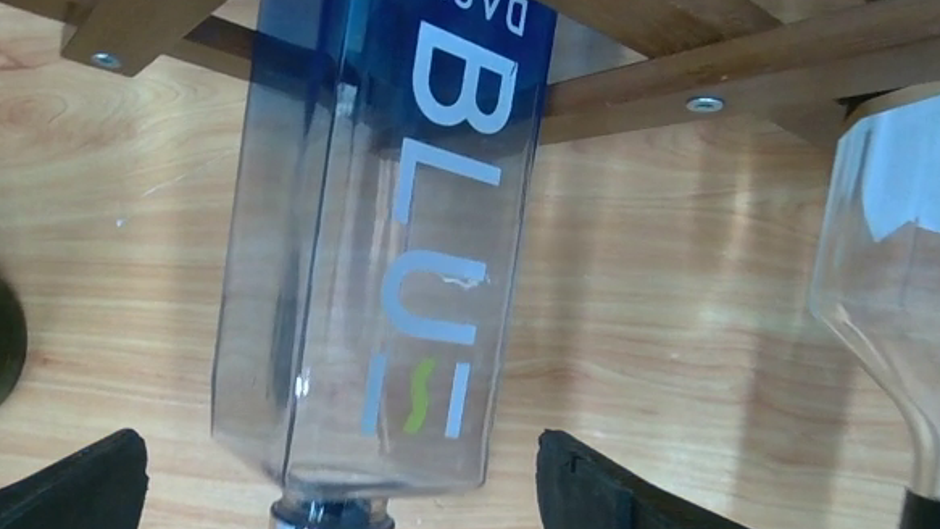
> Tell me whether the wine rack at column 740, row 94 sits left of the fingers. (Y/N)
N
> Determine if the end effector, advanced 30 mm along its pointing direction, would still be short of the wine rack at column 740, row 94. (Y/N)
Y
